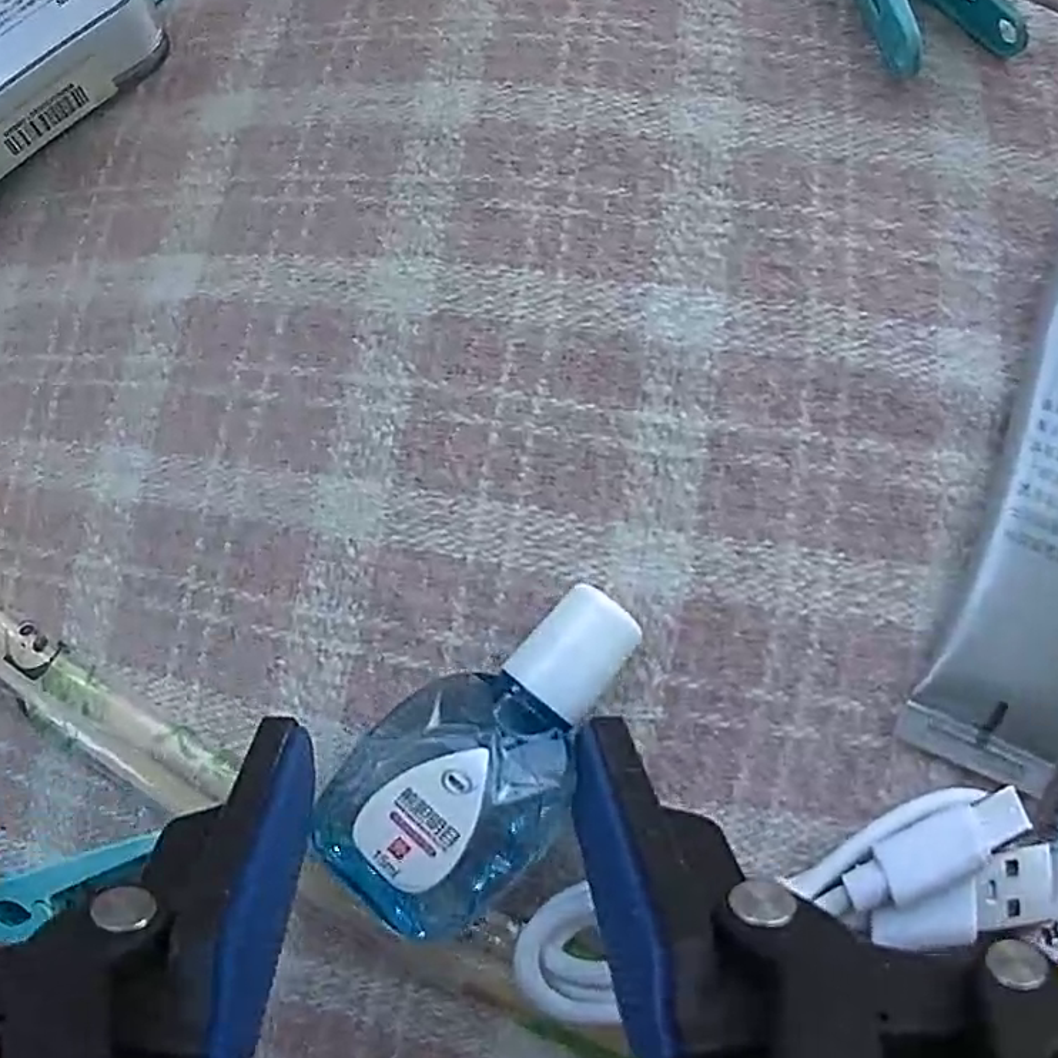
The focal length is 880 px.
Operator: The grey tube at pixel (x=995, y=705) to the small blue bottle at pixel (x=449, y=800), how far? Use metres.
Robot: approx. 0.081 m
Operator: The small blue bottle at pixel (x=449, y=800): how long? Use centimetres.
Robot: approx. 5.5 cm
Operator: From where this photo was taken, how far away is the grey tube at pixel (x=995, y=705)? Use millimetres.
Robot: approx. 109 mm
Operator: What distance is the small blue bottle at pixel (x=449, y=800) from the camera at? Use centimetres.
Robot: approx. 11.3 cm
